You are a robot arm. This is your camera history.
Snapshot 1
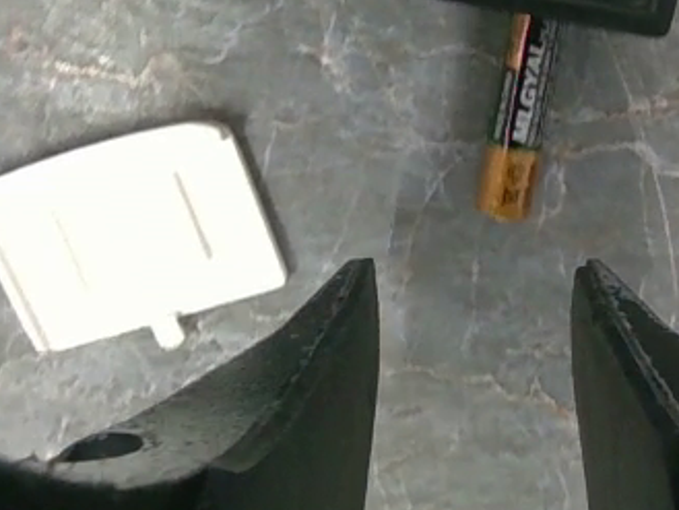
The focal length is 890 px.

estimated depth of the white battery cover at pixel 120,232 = 16.6 centimetres.
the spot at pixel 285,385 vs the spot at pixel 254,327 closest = The spot at pixel 285,385.
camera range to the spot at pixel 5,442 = 19.0 centimetres.
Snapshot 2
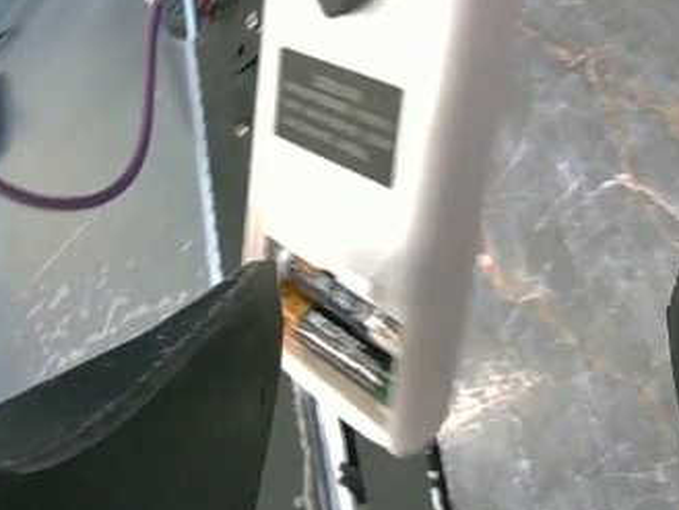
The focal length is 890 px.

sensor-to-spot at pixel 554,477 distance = 29.1 centimetres.
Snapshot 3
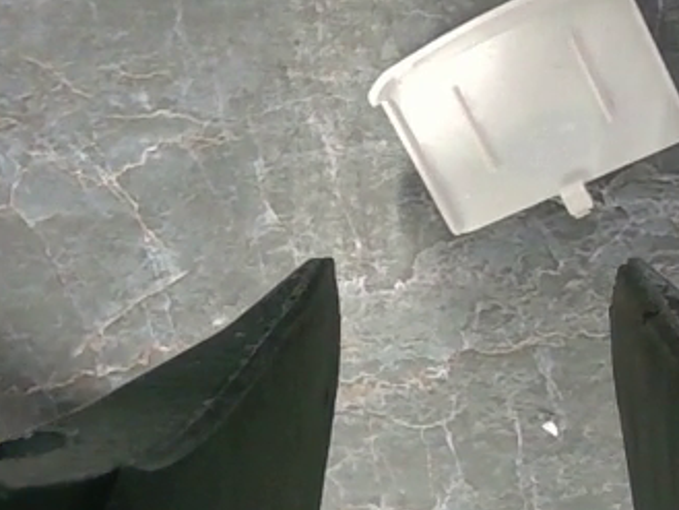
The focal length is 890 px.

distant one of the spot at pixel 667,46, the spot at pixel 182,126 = The spot at pixel 182,126.
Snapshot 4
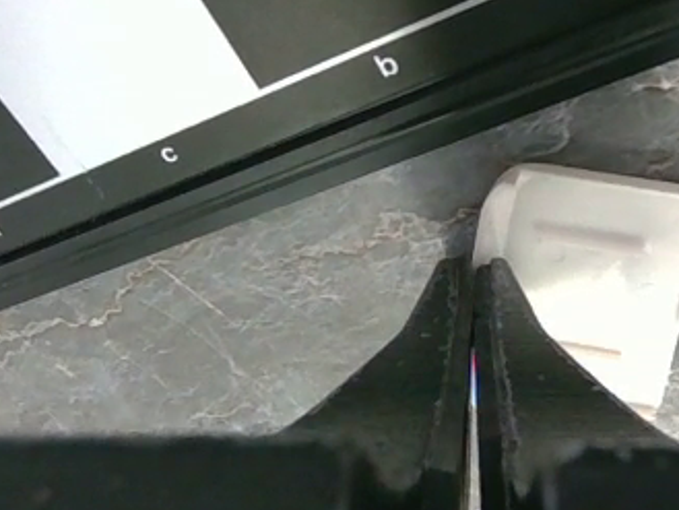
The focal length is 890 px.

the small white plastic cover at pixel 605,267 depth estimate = 14.1 centimetres.
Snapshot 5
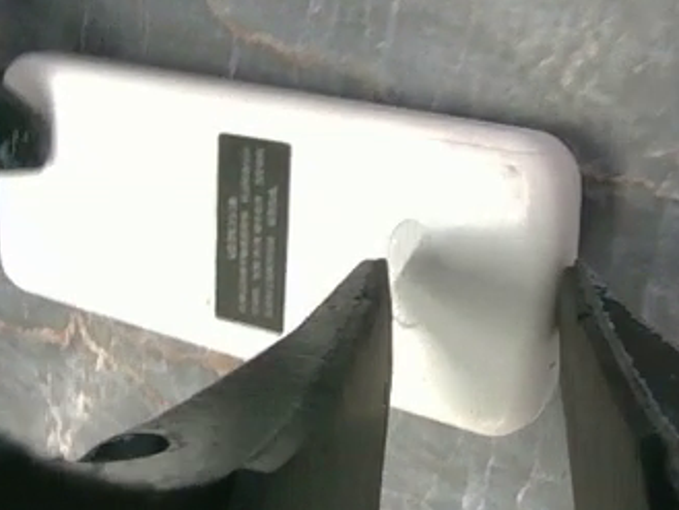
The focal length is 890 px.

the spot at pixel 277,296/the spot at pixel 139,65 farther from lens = The spot at pixel 139,65.
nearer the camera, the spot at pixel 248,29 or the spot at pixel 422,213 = The spot at pixel 422,213.
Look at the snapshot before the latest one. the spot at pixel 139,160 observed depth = 13.1 centimetres.
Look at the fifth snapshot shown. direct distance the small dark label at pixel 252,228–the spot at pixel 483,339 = 5.0 centimetres.
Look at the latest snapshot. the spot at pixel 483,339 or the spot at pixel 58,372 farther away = The spot at pixel 58,372.
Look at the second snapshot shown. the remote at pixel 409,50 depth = 13.6 centimetres.
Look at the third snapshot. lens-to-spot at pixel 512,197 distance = 16.3 centimetres.
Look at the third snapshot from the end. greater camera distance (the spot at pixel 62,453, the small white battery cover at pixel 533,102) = The small white battery cover at pixel 533,102.
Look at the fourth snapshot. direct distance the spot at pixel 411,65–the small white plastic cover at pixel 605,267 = 5.2 centimetres.
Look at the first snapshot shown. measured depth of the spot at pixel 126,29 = 15.5 centimetres.
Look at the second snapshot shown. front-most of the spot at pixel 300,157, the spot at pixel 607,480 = The spot at pixel 300,157.
